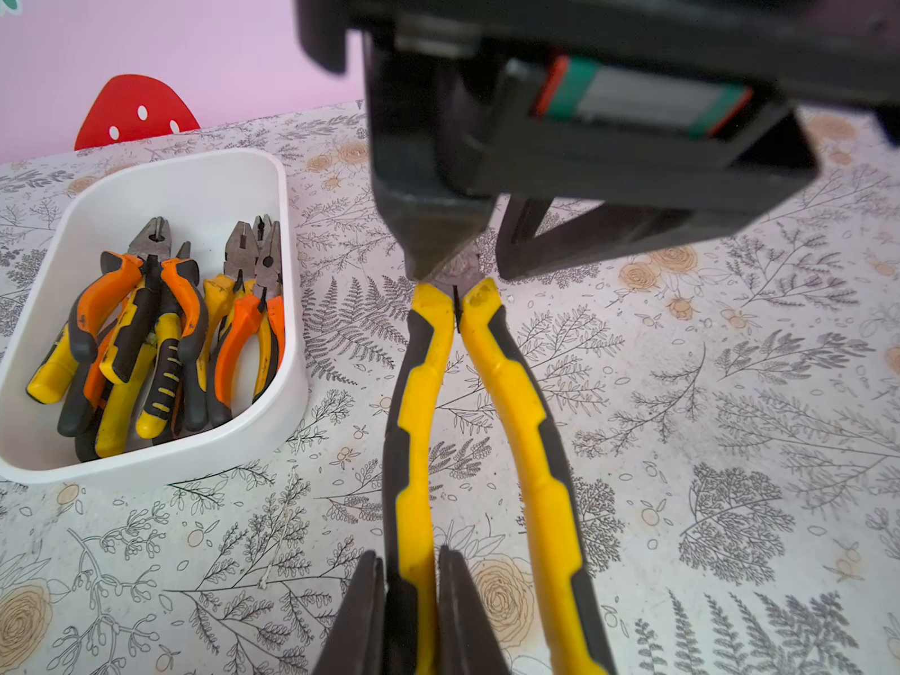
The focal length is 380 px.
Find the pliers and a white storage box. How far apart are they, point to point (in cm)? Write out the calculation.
Pliers: pixel (420, 631), depth ≈ 6.8 cm
White storage box: pixel (210, 190), depth ≈ 32.4 cm
Gap across the image ≈ 25.3 cm
Depth gap = 32.4 − 6.8 = 25.6 cm
Distance = √(gap across the image² + depth gap²) = √(25.3² + 25.6²) = 36.0 cm
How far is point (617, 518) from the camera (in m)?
0.212
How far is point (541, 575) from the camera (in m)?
0.075
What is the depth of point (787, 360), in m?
0.257
